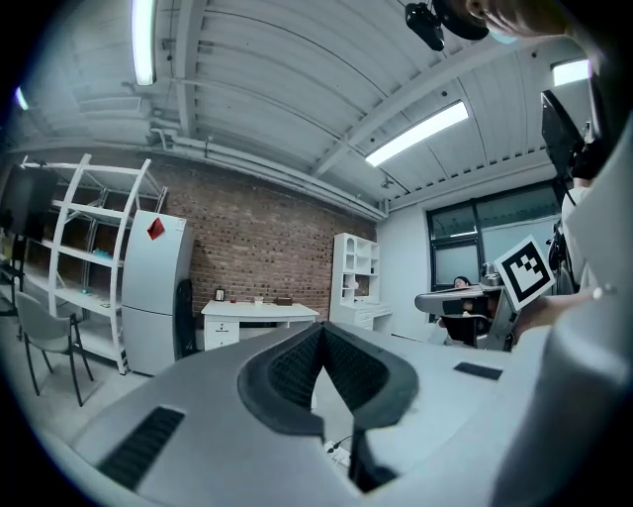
Find the distance between pixel 224,190 and the camera.
Answer: 5.7ft.
Can you see whether pixel 335,123 or pixel 272,221 is farther from the camera?
Answer: Pixel 272,221.
closer one? pixel 266,172 / pixel 305,240
Answer: Pixel 266,172.
I want the one farther from the camera, pixel 240,267 or pixel 375,240.
Answer: Pixel 375,240.
Please compute the straight-line distance between pixel 305,240 and pixel 335,123.
Answer: 5.5ft.
